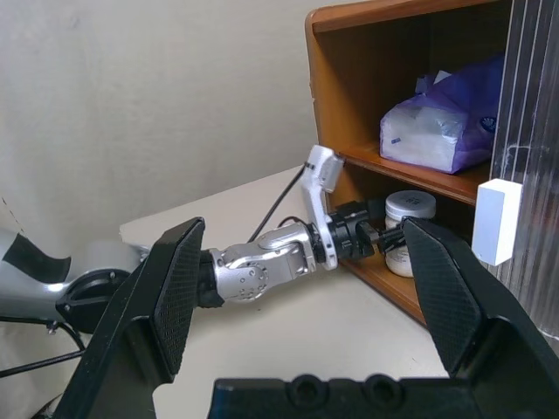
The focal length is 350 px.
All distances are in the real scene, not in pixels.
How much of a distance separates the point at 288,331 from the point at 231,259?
10.4cm

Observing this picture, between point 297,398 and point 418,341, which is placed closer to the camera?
point 297,398

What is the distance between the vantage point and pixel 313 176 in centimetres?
34.0

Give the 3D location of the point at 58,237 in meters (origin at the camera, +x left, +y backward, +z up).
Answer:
(0.520, -0.816, -0.070)

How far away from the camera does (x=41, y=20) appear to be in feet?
2.194

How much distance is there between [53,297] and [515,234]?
35.0cm

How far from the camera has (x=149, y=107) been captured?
80.2 cm

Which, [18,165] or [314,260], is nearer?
[314,260]

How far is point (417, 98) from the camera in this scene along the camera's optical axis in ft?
0.987

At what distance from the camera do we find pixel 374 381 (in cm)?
6.3

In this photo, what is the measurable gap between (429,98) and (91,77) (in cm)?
71.6

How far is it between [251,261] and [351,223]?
0.354 feet

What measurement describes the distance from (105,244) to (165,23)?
63.1 centimetres

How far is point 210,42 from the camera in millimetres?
805

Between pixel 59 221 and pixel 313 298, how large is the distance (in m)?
0.689

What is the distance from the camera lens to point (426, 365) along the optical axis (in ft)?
1.001

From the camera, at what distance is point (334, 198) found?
39.3 cm

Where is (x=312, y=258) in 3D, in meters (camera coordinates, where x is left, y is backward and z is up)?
(-0.037, -0.345, -0.050)

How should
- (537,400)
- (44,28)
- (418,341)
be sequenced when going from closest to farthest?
1. (537,400)
2. (418,341)
3. (44,28)

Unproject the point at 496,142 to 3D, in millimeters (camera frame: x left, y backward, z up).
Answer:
(-140, -215, 42)

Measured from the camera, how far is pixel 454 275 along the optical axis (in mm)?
78

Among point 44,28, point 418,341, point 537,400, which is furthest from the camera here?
point 44,28

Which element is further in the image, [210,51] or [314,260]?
[210,51]
